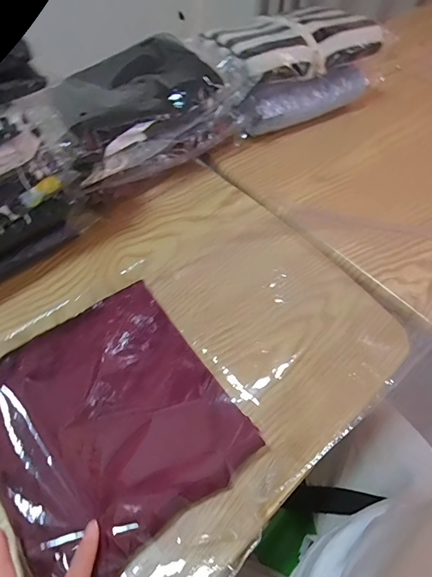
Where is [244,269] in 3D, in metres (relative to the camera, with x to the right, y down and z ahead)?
(0.035, -0.023, 0.446)

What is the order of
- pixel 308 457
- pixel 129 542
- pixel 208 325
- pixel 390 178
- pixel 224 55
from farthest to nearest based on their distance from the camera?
pixel 390 178
pixel 224 55
pixel 208 325
pixel 308 457
pixel 129 542

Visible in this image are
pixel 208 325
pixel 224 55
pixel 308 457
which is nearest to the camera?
pixel 308 457

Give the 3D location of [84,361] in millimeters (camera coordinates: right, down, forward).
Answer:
(-118, 65, 334)

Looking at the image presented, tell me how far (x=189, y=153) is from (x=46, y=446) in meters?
0.408

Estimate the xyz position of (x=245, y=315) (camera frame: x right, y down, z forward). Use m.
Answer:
(0.032, 0.030, 0.409)

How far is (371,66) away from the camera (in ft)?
1.986

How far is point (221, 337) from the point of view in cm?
38.9

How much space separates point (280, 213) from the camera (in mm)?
502

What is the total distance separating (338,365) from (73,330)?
0.260 m

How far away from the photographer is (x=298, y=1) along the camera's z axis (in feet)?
4.581

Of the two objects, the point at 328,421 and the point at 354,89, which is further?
the point at 354,89

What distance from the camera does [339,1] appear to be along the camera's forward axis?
4.179ft

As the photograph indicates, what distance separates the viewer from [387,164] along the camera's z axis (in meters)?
0.581

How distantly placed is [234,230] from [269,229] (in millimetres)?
47

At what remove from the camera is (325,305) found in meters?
0.413

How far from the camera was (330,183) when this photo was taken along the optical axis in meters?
0.529

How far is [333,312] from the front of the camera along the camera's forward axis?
407 mm

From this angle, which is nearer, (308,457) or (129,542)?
(129,542)

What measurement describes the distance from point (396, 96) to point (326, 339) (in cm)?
63.2

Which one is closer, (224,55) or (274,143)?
(224,55)

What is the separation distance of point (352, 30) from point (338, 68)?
0.203ft

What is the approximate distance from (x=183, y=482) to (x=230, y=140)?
47.2cm
